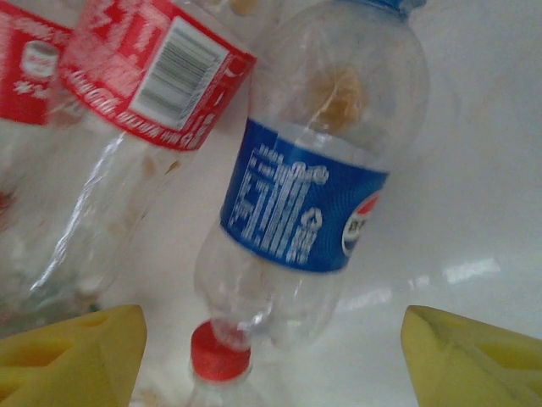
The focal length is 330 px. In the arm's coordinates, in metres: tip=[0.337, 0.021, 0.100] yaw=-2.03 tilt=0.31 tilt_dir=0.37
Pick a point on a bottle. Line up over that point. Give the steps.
Bottle: pixel (318, 144)
Spot straight below the gripper: (290, 280)
Gap right in the picture ≈ 0.009 m
Gap up in the picture ≈ 0.048 m
Picture right, in the arm's axes = (cos(yaw), sin(yaw)) = (cos(-2.03), sin(-2.03)) = (-0.443, -0.896)
Picture up, in the arm's axes = (-sin(yaw), cos(yaw)) = (0.896, -0.443)
Move = gap right × picture right + gap up × picture up = 0.009 × (-0.443, -0.896) + 0.048 × (0.896, -0.443) = (0.039, -0.029) m
Target = tip + move = (0.337, 0.021) + (0.039, -0.029) = (0.376, -0.008) m
Length of the move = √(0.039² + (-0.029)²) = 0.049 m
Lined up before the move (within 0.02 m)? 0.049 ≥ 0.02, so no
